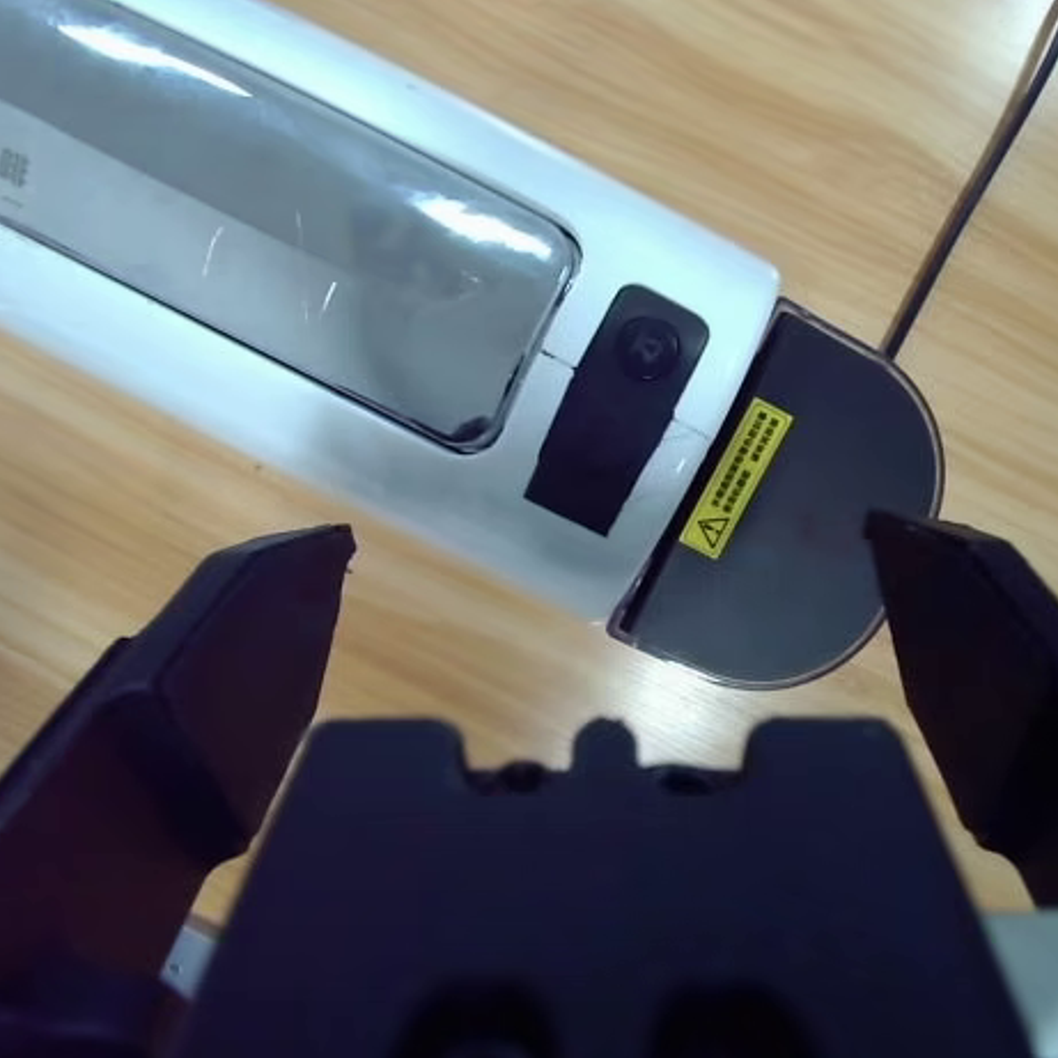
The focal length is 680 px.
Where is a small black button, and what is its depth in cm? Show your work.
Location: (646, 343)
Opposite edges: (616, 348), (678, 348)
Apparent size = 678 - 616 = 62 px
Actual size ≈ 1.2 cm
Distance from the camera = focal length · actual size / apparent size = 680 · 1.2 / 62 = 13.2 cm
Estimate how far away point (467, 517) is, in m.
0.150
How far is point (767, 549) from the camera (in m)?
0.192
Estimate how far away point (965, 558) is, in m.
0.096
